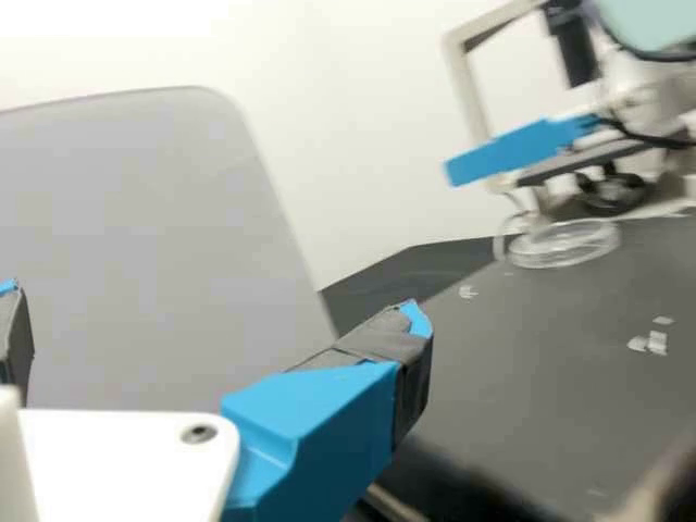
More than 70 centimetres between the camera and the point at column 431, row 76? Answer: yes
Which is nearer in depth, the point at column 414, row 21 or the point at column 536, row 271? Answer: the point at column 536, row 271
The point at column 49, row 29 vs the point at column 393, row 173: is the first one nearer the camera? Answer: yes
Report the point-to-point distance between the point at column 393, row 173 and the point at column 145, row 387. Roughly is fine. Spell it out. Answer: ninety-three centimetres
Camera distance of the point at column 145, row 387? Roughly is fine. Spell it out. Answer: thirty-three centimetres
What's the straight distance from the point at column 414, row 21 over to the point at column 680, row 251? Roughly is fine. Spell it out. Answer: eighty-one centimetres
how far is it the point at column 431, row 76 to the point at column 49, row 29
Roughly is fine. Spell it out. Answer: seventy-two centimetres
What's the camera's distance to the point at column 680, row 251? Roughly is fine. Spell it out. Answer: thirty-two centimetres
